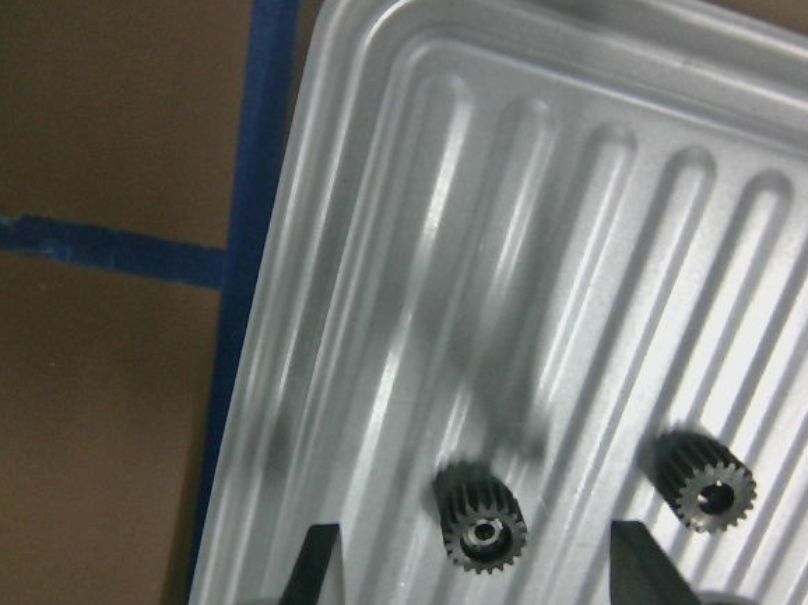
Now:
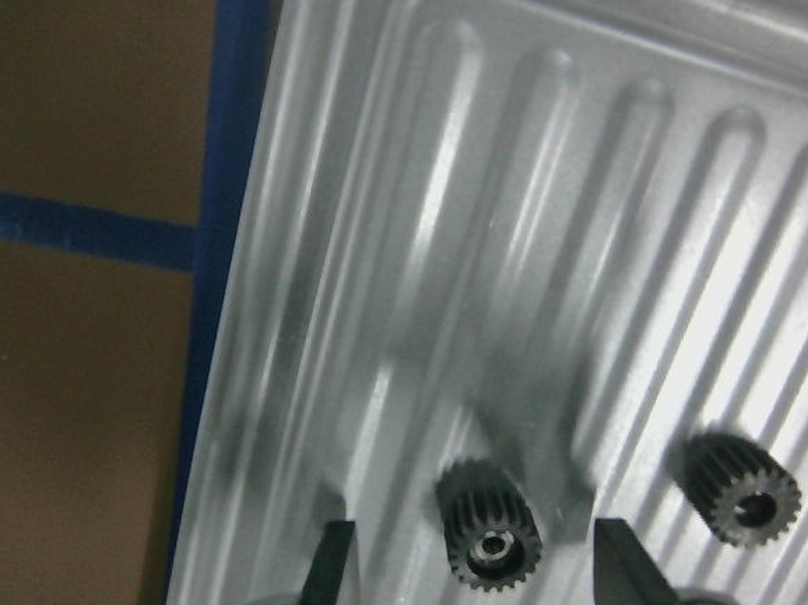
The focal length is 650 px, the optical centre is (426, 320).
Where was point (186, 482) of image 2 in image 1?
[210, 476]
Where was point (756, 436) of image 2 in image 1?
[717, 433]
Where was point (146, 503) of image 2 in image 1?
[173, 496]
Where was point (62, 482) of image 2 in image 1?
[99, 477]
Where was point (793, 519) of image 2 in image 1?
[749, 506]
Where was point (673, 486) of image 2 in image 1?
[644, 479]
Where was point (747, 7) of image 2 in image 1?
[697, 63]
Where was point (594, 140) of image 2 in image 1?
[569, 175]
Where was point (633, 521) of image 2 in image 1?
[610, 512]
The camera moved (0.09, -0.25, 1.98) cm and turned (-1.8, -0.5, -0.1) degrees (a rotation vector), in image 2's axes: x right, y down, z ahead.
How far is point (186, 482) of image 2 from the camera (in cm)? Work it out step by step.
Match in image 1: (210, 476)
Lens distortion: small
Corrected for the turn = (210, 476) rotated by (1.8, 0.5, 0.1) degrees = (218, 454)
Shift in x = 218 - 186 = 32 px
Pixels from centre = 218 - 426 = -208 px
Depth = (focal length × move right - pixels from centre × move ahead) / shift = (650 × 0.09 - (-208) × 1.98) / 32 = (58.5 - (-411.84)) / 32 = 470.34 / 32 = 14.7 cm
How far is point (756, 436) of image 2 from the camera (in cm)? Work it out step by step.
Match in image 1: (717, 433)
Lens distortion: small
Corrected for the turn = (717, 433) rotated by (1.8, 0.5, 0.1) degrees = (722, 413)
Shift in x = 722 - 756 = -34 px
Pixels from centre = 722 - 426 = 296 px
Depth = (focal length × move right - pixels from centre × move ahead) / shift = (650 × 0.09 - 296 × 1.98) / (-34) = (58.5 - 586.08) / (-34) = -527.58 / (-34) = 15.5 cm
